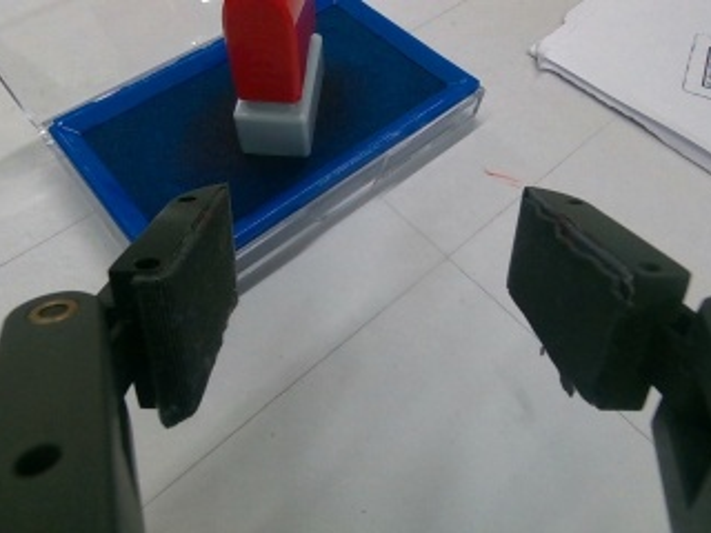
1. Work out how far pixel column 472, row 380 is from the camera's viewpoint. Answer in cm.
14.1 centimeters.
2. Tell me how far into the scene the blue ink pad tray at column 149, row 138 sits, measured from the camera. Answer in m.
0.164 meters.
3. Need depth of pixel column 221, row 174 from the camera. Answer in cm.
15.7 centimeters.
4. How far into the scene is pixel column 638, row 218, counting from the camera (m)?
0.171 meters.
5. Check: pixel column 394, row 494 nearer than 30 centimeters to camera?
Yes.
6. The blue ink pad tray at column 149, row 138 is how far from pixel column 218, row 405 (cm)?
9.4 centimeters.
